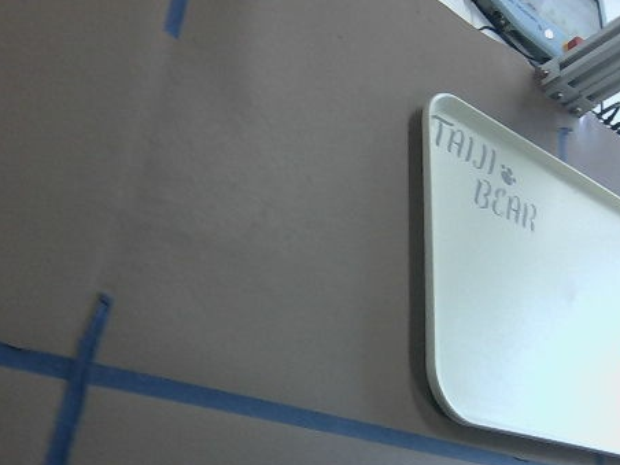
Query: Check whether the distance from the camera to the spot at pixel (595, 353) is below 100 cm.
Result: Yes.
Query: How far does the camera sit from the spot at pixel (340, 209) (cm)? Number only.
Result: 41.4
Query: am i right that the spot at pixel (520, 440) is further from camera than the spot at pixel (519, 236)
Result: No.
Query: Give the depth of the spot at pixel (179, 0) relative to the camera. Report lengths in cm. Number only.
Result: 39.9
